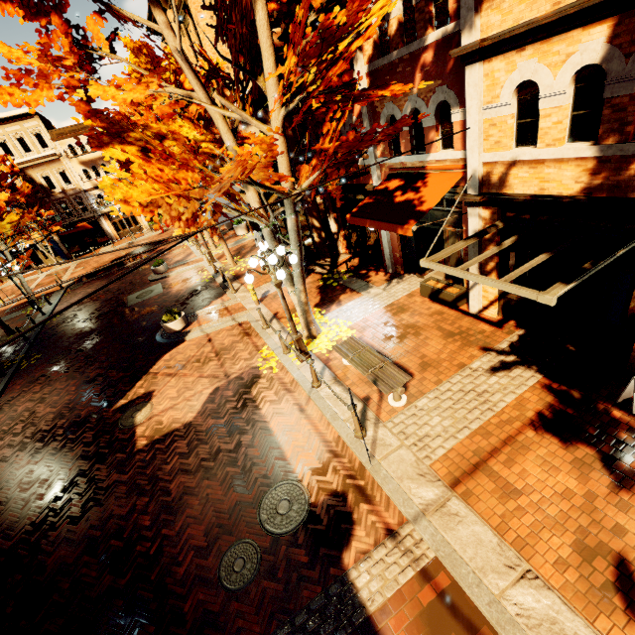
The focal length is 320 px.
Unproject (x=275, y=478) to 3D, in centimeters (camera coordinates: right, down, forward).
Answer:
(-88, 335, 661)

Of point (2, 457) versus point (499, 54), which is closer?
point (499, 54)

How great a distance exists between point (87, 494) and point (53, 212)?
36.7 meters

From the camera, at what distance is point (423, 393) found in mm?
7309

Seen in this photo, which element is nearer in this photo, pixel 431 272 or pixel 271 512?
pixel 271 512

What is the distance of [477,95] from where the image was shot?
6.43m

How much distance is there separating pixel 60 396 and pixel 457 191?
14877 mm

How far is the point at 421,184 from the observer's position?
8.93m

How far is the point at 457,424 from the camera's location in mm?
6402

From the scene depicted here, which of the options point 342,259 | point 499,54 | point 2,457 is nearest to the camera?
point 499,54

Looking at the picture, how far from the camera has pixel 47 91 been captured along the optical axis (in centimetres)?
628

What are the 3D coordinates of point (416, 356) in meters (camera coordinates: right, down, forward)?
(2.60, 1.03, 8.38)

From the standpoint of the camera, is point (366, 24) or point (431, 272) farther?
point (431, 272)

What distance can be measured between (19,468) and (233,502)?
23.6 ft

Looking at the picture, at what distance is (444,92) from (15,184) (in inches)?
1677

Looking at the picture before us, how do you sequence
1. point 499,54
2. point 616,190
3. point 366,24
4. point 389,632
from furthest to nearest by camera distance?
point 499,54, point 616,190, point 366,24, point 389,632

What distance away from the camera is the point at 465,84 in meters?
6.53

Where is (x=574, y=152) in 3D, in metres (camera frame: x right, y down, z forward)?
(4.49, -2.88, 5.53)

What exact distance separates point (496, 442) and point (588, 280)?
4.18 metres

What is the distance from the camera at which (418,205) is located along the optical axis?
8359 mm

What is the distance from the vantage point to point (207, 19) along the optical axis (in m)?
14.4

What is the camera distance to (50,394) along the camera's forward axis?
1202 centimetres

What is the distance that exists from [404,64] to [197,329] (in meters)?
11.1
